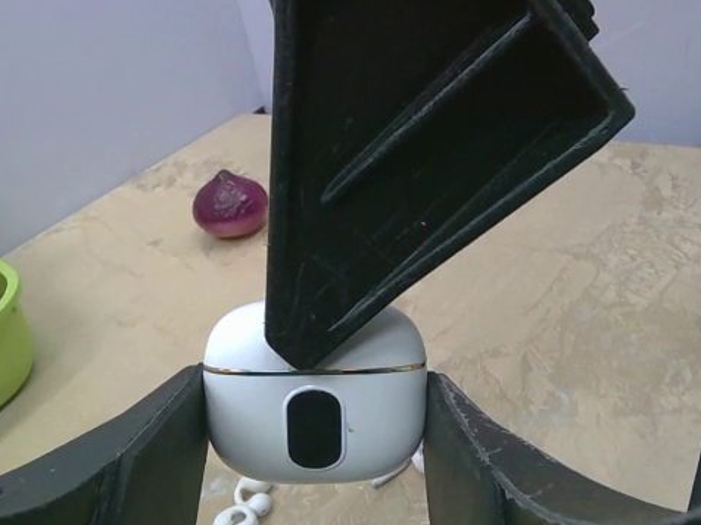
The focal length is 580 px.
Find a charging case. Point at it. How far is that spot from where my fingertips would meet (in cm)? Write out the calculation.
Where the fingertips would meet: at (316, 392), depth ≈ 14.8 cm
Charging case: at (340, 421), depth ≈ 12.7 cm
Ahead = object depth - fingertip depth = 12.7 - 14.8 = -2.1 cm
Right of the fingertips ≈ 0.7 cm
Down from the fingertips ≈ 0.3 cm
Straight-line distance = √(ahead² + right² + down²) = √((-2.1)² + 0.7² + 0.3²) = 2.2 cm
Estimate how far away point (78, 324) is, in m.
0.518
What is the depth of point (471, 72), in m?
0.096
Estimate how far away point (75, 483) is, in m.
0.079
